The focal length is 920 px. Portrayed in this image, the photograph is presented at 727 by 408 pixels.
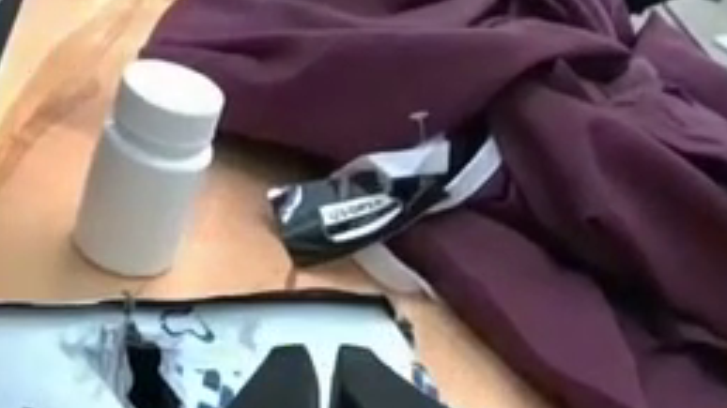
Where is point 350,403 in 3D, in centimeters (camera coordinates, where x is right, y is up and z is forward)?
(-0.1, -1.9, 8.9)

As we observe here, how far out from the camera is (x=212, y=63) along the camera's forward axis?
0.425 m

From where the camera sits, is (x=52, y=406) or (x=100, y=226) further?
(x=100, y=226)

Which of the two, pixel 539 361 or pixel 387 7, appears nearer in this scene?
pixel 539 361

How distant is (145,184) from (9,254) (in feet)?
0.194

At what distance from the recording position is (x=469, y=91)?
1.407 ft

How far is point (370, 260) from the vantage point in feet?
1.317

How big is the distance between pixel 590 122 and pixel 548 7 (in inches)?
4.35

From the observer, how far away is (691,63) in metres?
0.648

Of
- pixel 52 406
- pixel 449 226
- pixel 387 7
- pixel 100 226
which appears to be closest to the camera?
pixel 52 406

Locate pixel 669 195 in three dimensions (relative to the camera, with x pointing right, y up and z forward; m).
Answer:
(0.133, 0.003, 0.425)

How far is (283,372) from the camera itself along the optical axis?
9.5cm

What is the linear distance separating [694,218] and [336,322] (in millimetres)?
220

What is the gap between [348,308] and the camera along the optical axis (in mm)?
282

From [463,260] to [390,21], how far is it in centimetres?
13.2

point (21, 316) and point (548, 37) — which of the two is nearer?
point (21, 316)

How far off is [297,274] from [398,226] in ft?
0.179

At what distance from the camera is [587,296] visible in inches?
16.11

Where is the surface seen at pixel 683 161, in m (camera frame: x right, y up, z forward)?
(0.140, 0.018, 0.427)

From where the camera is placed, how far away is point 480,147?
0.436 m

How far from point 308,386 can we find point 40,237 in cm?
26.7

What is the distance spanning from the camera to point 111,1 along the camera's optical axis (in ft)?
1.819

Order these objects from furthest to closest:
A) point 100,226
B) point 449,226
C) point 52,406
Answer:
point 449,226 > point 100,226 > point 52,406
